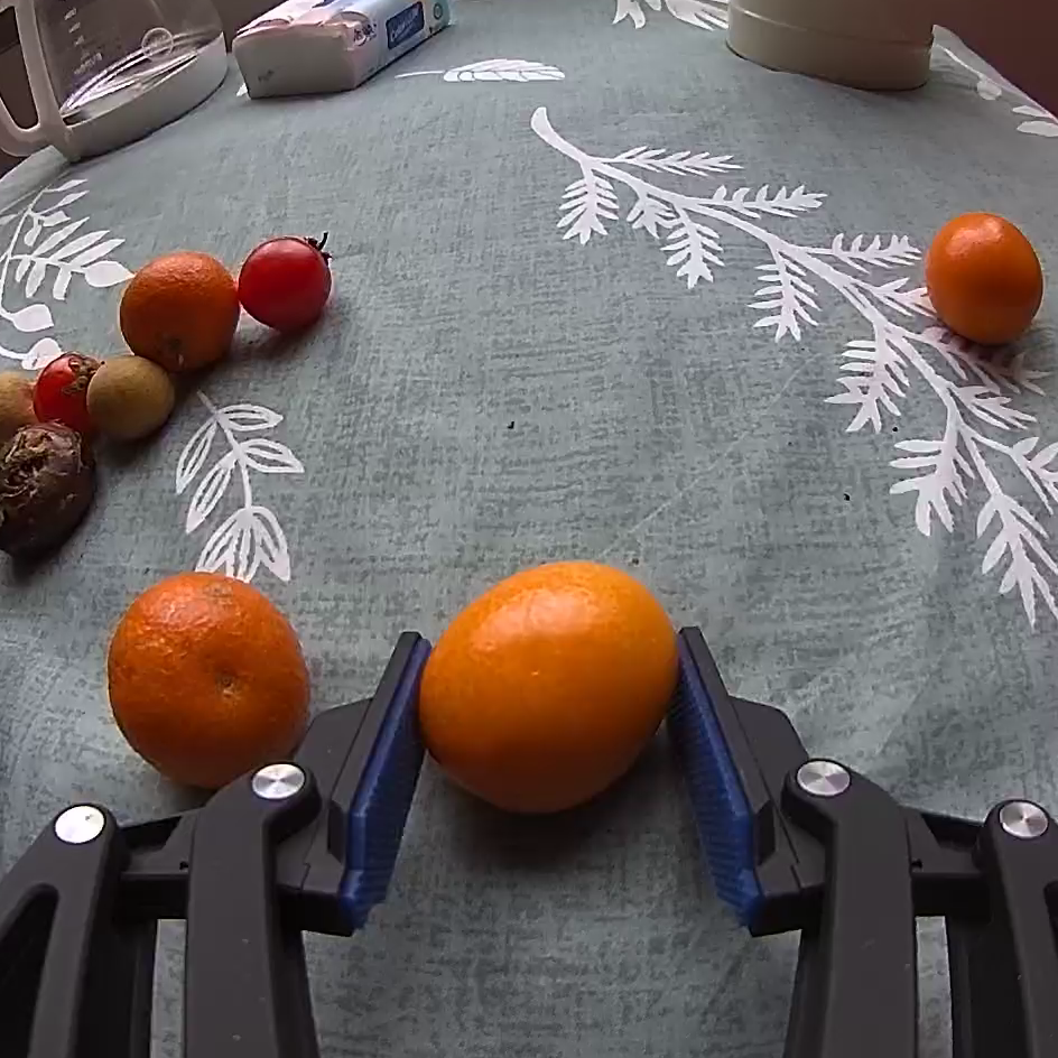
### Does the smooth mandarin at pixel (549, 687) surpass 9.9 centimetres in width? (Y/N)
N

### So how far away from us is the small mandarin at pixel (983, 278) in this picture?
about 15.8 centimetres

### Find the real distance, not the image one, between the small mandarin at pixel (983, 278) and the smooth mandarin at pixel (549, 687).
about 15.9 centimetres

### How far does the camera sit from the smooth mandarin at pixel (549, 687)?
about 9.5 centimetres

